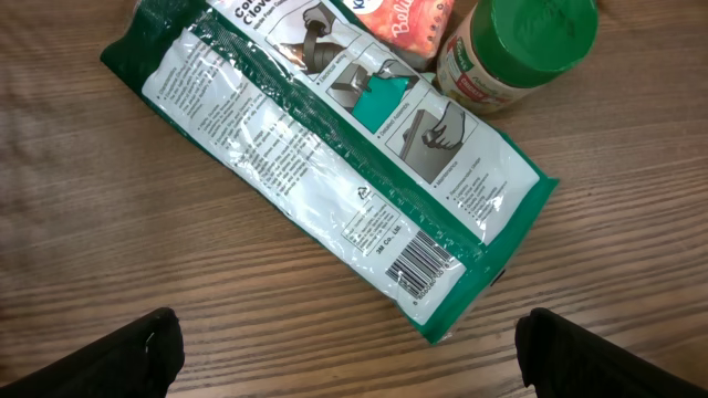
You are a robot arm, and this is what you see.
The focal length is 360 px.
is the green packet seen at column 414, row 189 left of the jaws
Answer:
no
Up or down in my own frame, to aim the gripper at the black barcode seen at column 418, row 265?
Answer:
down
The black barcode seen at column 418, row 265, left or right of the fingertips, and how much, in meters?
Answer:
right: 0.041 meters
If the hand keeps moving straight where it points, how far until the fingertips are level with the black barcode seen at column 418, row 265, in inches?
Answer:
roughly 4.6 inches
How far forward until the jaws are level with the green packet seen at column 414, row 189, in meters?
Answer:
roughly 0.134 meters
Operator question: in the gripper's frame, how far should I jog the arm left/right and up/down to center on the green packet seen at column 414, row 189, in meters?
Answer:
right: 0.037 meters, down: 0.021 meters
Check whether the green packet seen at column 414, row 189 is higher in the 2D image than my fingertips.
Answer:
yes
